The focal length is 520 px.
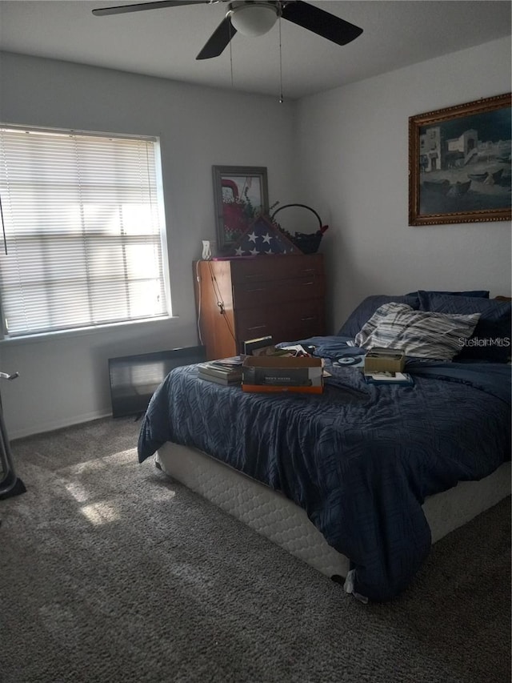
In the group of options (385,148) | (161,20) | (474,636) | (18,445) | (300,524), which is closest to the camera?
(474,636)

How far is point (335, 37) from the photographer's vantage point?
2332 millimetres

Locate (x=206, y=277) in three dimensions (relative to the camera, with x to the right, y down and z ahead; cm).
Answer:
(-40, -52, 419)

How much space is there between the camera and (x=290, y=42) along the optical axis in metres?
3.25

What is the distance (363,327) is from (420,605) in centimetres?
191

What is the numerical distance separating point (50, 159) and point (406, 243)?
107 inches

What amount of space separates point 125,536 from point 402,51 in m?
3.47

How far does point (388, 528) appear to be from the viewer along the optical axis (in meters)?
1.75

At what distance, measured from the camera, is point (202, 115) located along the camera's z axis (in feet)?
13.9

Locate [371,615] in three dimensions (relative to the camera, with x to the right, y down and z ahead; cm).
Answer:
(39, 93, 177)

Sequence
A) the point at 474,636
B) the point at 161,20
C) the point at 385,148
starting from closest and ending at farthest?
1. the point at 474,636
2. the point at 161,20
3. the point at 385,148

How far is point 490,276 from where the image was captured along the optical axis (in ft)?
11.8

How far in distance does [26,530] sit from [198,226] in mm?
2701

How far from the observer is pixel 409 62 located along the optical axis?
148 inches

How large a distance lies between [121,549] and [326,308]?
3.15 metres

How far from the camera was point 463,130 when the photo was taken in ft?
11.8

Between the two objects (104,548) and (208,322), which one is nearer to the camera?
(104,548)

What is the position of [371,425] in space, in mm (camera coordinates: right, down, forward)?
(433, 315, 1942)

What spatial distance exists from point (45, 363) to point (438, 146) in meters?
3.21

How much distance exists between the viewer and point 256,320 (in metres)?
4.06

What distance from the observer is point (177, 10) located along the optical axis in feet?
8.94

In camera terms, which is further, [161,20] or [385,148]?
[385,148]
